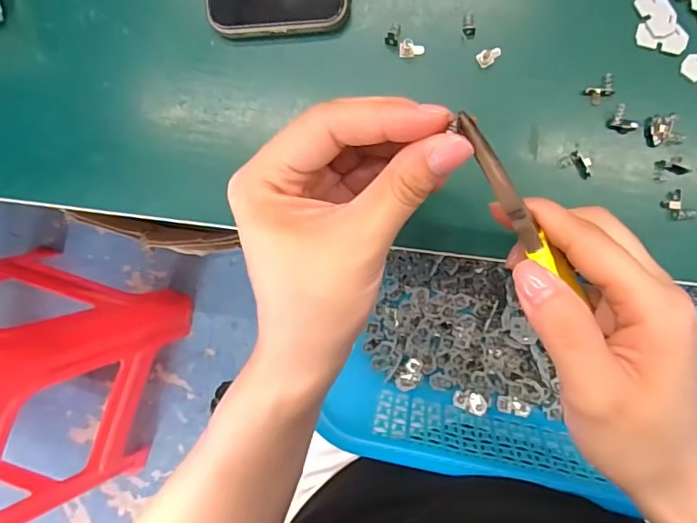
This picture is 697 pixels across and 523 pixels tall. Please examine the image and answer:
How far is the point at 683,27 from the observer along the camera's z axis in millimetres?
260

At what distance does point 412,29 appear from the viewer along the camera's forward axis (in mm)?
284

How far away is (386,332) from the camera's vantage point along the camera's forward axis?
421 millimetres

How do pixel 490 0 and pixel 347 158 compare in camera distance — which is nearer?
pixel 347 158

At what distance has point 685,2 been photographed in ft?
0.856

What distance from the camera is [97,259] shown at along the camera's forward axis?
1086 millimetres

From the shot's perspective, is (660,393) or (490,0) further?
(490,0)

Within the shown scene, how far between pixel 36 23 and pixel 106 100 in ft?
0.213

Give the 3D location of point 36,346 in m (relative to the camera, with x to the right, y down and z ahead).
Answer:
(-0.405, 0.109, 0.744)

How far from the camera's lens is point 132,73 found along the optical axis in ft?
1.011

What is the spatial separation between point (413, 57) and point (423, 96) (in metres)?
0.022

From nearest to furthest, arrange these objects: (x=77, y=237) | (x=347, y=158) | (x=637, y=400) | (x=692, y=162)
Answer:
(x=637, y=400), (x=347, y=158), (x=692, y=162), (x=77, y=237)

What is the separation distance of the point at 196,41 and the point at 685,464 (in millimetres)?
316

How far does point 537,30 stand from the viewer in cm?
27.4

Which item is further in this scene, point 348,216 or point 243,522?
point 243,522

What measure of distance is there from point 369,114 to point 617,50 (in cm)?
17.7

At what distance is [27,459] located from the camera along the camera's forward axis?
108.6cm

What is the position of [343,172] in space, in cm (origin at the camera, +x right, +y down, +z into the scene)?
(-0.1, -4.0, 23.1)

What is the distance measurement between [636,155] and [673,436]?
0.490ft

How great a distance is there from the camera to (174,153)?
0.306m

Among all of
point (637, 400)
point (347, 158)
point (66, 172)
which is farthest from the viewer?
point (66, 172)

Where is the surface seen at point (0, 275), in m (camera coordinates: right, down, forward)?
(-0.583, 0.019, 0.957)

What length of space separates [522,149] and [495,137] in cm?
1.6
